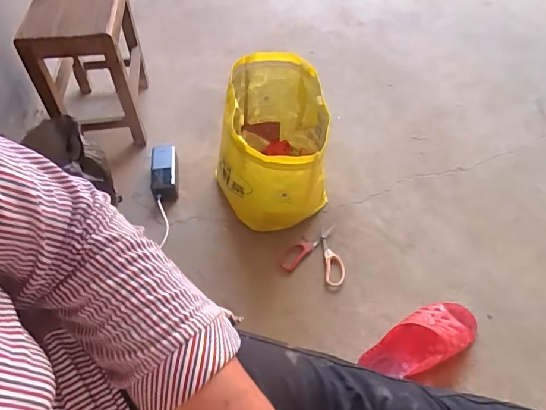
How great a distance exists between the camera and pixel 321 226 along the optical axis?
2.937ft

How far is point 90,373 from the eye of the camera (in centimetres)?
32.7

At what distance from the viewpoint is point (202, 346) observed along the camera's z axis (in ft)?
0.976

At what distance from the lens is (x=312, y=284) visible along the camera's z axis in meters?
0.828

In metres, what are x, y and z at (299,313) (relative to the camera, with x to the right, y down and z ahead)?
(0.050, 0.203, 0.796)

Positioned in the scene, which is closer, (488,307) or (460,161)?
(488,307)

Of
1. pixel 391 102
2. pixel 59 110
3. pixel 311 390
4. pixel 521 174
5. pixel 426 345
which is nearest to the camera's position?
pixel 311 390

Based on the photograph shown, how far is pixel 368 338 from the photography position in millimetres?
766

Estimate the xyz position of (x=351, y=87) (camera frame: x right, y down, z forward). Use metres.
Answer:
(0.224, -0.335, 1.194)

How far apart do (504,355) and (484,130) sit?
0.578 metres

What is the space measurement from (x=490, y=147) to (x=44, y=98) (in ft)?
3.425

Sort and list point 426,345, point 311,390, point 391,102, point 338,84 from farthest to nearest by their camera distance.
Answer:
1. point 338,84
2. point 391,102
3. point 426,345
4. point 311,390

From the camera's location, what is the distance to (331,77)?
1.247 metres

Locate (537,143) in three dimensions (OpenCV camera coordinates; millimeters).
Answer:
(650, -151, 1035)

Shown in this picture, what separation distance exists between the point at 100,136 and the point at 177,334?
34.70 inches

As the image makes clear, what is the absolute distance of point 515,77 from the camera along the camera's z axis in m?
1.161

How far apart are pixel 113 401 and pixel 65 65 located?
1004mm

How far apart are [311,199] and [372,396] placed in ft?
1.471

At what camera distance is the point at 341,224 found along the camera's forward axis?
0.905 m

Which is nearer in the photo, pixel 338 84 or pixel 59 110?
pixel 59 110

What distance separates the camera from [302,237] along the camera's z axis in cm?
88.0

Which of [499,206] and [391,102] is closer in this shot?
[499,206]

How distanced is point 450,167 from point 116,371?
0.908m
